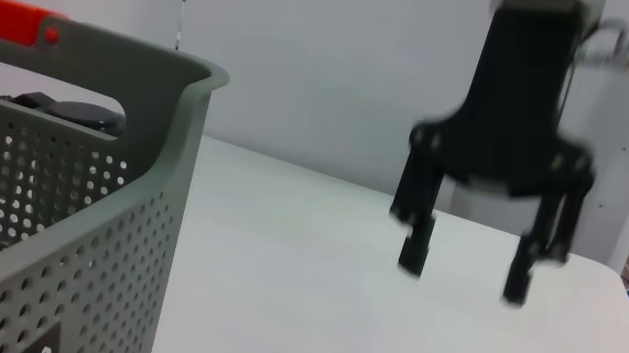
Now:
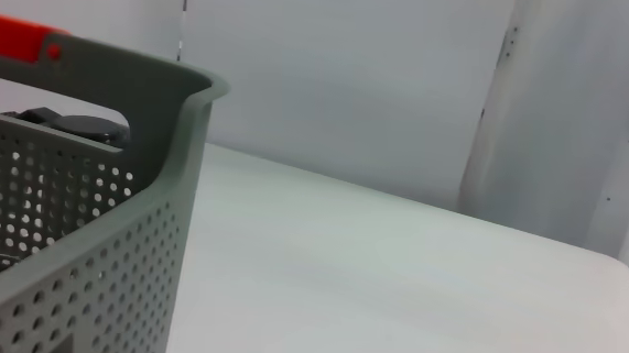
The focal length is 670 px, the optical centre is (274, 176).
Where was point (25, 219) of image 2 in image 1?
[16, 204]
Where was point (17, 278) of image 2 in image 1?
[4, 264]
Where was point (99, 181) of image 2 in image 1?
[92, 169]
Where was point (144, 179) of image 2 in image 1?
[139, 169]
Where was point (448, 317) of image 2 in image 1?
[439, 318]
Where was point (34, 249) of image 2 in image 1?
[24, 235]
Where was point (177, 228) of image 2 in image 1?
[171, 218]
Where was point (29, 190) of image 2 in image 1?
[20, 176]
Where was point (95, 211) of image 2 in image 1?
[87, 199]
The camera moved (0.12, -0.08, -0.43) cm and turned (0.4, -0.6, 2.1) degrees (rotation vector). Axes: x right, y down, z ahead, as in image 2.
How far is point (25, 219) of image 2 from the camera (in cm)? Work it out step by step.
In image 1: (16, 204)
Lens distortion: small
Corrected for the turn = (16, 204) rotated by (-0.4, 0.6, -2.1) degrees = (25, 218)
Disparity in y = 218 - 219 = -1 px, too small to triangulate
Depth by eye ≈ 45.0 cm
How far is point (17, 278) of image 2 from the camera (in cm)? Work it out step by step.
In image 1: (4, 264)
Lens distortion: small
Corrected for the turn = (4, 264) rotated by (-0.4, 0.6, -2.1) degrees = (15, 278)
Disparity in x = 15 - 17 = -2 px, too small to triangulate
Depth by eye ≈ 20.8 cm
